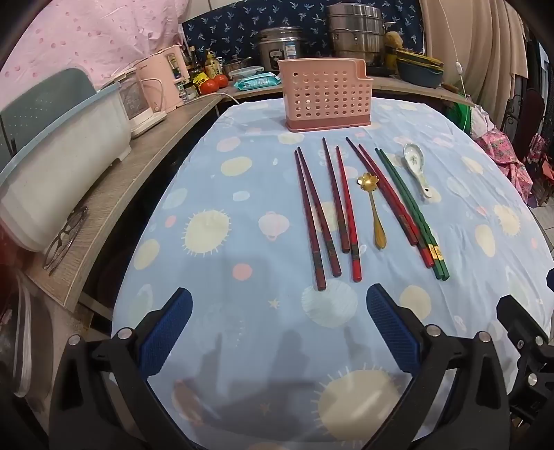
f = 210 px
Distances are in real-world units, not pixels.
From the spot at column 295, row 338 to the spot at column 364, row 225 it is one hundred thirty-nine millimetres.
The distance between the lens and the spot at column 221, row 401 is one hundred twenty-three millimetres.
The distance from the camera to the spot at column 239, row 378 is one hundred thirty-seven millimetres.
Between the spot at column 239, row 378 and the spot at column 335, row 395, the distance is seventy-seven millimetres.
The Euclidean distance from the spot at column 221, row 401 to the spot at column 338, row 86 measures four hundred seventy-seven millimetres.
